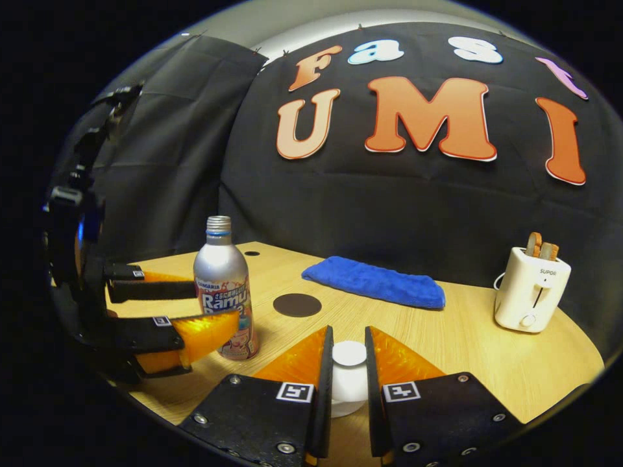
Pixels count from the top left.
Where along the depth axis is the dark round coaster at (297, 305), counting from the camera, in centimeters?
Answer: 40.1
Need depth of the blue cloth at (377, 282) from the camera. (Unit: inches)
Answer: 18.6
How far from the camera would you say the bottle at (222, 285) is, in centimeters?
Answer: 19.5
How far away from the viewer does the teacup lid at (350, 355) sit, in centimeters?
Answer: 10.8
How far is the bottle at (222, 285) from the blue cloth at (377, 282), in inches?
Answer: 15.0
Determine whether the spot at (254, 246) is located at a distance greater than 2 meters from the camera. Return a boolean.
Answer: false
